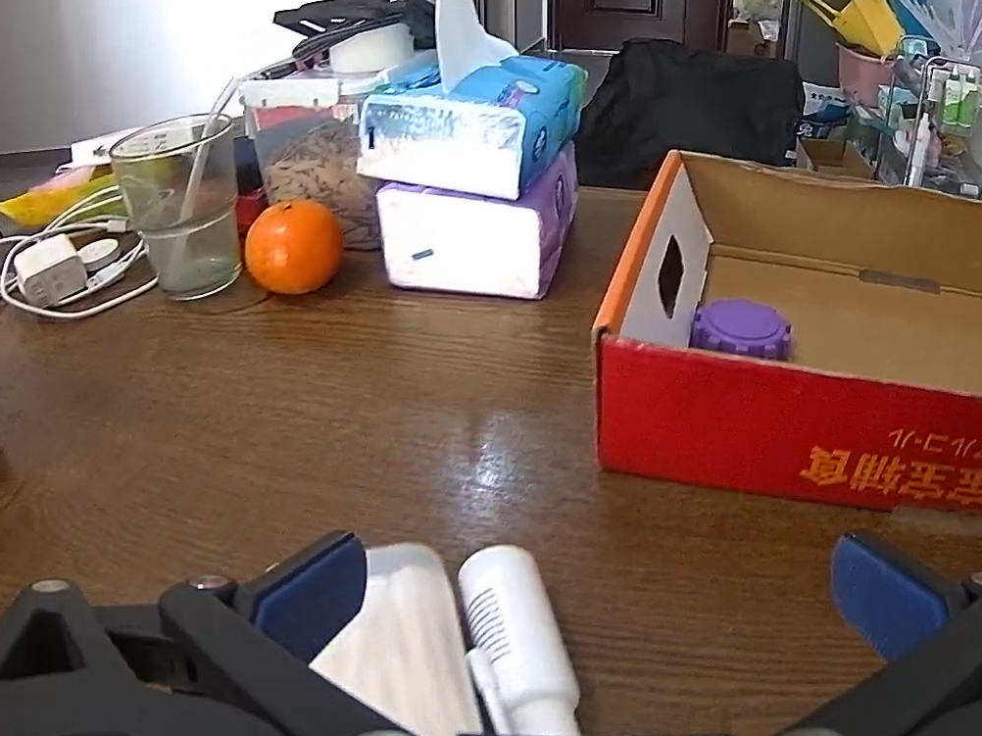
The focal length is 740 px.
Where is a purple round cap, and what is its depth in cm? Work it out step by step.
Pixel: (743, 326)
Edge pixels: (693, 320), (791, 334)
Apparent size = √((791 − 693)² + (334 − 320)²) = 99 px
Actual size ≈ 5.2 cm
Distance from the camera = focal length × actual size / apparent size = 740 × 5.2 / 99 = 38.9 cm
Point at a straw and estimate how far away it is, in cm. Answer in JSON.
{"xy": [198, 164], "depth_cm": 38.1}
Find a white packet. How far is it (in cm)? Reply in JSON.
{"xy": [405, 635], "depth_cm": 19.9}
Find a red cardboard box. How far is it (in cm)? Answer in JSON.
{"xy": [880, 439], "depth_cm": 26.6}
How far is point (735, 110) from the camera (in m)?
1.550
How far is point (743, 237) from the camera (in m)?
0.468
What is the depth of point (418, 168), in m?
0.392
